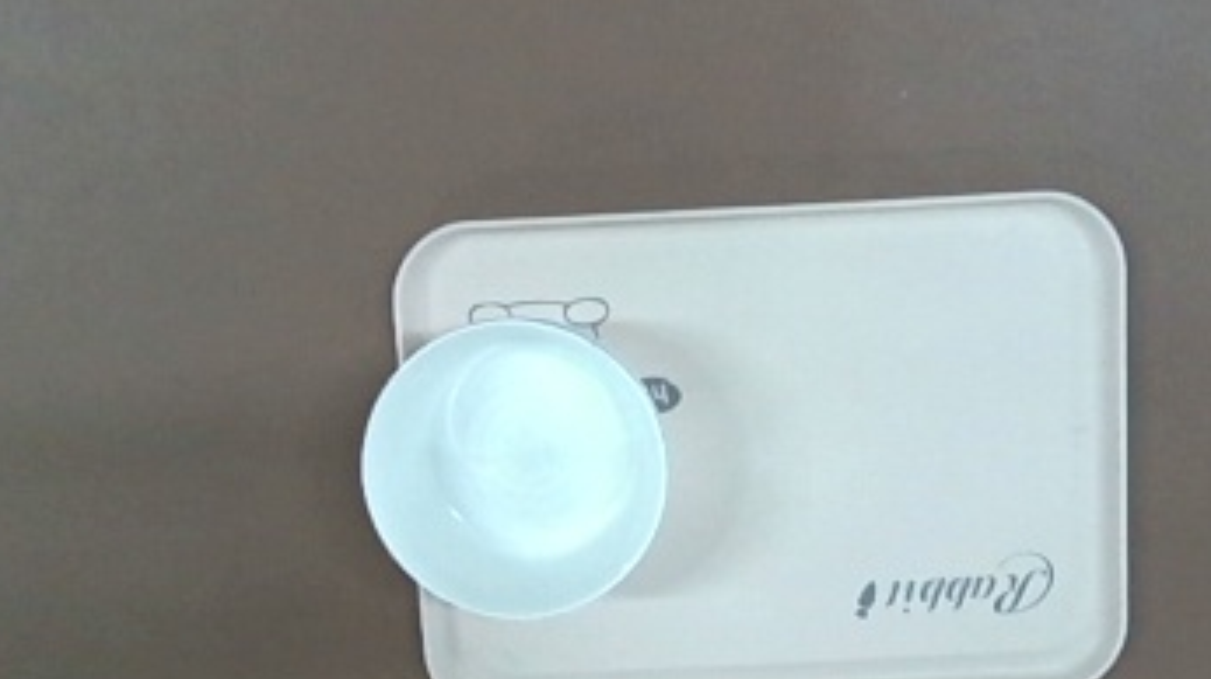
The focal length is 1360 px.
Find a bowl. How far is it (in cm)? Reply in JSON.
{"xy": [516, 474], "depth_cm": 57.1}
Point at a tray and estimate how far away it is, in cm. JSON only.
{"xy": [929, 428], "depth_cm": 58.2}
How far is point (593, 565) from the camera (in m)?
0.56
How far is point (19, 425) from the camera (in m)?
0.58
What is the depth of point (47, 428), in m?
0.58
